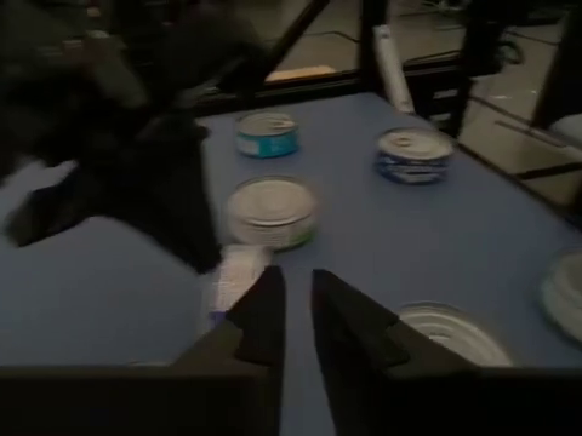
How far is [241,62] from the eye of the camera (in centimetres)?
18.7

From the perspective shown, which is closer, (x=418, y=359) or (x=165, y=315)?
(x=418, y=359)

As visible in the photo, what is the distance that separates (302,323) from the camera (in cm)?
29.7

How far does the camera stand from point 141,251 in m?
0.364

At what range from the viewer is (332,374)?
86 mm

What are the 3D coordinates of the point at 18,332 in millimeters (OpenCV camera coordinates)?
(-211, 89, 288)

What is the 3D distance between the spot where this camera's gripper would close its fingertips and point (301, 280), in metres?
0.227

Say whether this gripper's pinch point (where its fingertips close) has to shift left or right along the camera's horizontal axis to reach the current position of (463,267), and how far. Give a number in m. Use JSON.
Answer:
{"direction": "right", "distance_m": 0.145}

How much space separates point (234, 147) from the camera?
0.537 m

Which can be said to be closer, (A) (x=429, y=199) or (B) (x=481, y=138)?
(A) (x=429, y=199)

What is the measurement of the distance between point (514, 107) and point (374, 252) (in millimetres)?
2683

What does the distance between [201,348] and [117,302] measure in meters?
0.286

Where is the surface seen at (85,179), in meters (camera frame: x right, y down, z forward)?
(-0.114, -0.021, 0.210)

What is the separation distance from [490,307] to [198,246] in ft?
0.757

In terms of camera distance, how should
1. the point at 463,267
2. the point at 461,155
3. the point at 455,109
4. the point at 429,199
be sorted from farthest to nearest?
the point at 455,109, the point at 461,155, the point at 429,199, the point at 463,267

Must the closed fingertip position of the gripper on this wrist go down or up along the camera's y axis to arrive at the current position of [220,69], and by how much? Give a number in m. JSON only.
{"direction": "up", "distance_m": 0.088}

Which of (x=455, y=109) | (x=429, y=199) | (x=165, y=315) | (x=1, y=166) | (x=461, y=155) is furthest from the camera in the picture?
(x=455, y=109)

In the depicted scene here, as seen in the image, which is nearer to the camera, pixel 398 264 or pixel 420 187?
pixel 398 264

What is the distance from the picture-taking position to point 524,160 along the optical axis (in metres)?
2.047

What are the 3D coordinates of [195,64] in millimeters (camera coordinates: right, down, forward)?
(-43, -68, 173)

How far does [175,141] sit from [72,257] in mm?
223

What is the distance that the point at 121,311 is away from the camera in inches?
12.02

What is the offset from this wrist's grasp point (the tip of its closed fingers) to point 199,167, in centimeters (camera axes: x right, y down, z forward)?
(-5.7, -4.9, 11.6)

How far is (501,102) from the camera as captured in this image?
2637 millimetres

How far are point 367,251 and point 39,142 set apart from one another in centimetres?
27.6

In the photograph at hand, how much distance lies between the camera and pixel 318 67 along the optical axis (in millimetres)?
773

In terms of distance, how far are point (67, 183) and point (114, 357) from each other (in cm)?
13.0
